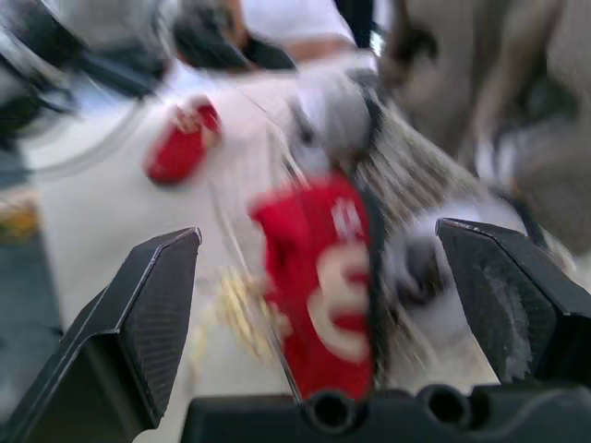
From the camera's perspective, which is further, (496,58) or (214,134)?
(214,134)

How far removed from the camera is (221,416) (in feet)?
0.156

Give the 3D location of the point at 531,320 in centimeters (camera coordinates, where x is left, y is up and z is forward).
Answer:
(-4.4, -1.9, 6.4)

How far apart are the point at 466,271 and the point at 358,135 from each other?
0.689 feet

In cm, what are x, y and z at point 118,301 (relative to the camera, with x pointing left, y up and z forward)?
(3.1, -1.5, 6.4)

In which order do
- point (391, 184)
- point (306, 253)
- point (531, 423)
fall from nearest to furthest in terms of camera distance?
1. point (531, 423)
2. point (306, 253)
3. point (391, 184)

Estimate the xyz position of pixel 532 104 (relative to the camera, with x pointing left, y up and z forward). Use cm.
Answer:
(-12.2, 5.7, 17.9)

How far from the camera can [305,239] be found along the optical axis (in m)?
0.181

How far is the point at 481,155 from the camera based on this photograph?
0.191 meters

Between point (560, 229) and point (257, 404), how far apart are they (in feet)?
0.658

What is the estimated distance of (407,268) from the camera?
18.8cm

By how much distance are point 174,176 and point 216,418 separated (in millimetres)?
466

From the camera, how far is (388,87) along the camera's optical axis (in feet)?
0.928

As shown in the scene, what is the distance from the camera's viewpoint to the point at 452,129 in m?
0.240

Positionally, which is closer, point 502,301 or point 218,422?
point 218,422

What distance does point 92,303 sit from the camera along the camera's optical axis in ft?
0.212

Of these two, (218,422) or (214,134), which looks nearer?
(218,422)

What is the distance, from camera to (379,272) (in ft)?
0.633

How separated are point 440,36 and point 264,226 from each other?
150mm

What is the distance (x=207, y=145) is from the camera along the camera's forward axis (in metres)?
0.522

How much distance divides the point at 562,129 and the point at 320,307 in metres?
0.146

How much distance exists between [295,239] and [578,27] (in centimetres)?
14.6

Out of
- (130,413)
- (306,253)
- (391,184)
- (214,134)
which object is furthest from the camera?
(214,134)
